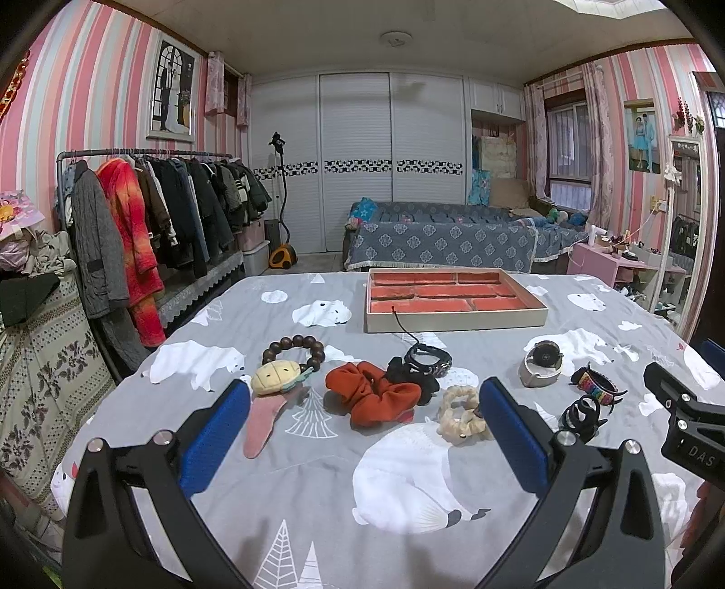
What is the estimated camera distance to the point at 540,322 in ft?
1.43

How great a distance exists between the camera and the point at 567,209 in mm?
2586

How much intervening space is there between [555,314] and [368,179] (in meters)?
3.41

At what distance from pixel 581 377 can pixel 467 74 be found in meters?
4.22

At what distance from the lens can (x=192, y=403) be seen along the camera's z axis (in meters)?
0.29

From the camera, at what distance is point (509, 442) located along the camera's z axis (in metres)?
0.07

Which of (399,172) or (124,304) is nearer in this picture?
(124,304)

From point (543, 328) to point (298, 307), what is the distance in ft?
1.55

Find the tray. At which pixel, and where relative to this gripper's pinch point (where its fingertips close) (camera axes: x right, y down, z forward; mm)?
[453,317], offset (148, -2, 308)

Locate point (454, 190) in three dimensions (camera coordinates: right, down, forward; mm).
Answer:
(1252, -1467, 3477)

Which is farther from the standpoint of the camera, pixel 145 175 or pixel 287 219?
pixel 287 219

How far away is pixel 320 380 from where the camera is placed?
1.143 feet

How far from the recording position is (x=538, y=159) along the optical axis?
9.189ft

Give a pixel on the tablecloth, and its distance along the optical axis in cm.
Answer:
[317, 480], 21.0 cm

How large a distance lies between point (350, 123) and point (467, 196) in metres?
1.88

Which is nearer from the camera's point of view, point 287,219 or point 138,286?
point 138,286

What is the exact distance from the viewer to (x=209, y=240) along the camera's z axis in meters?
1.80

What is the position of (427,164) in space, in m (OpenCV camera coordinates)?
(0.865, -1.776, 3.356)

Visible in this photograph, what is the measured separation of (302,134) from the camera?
3197mm
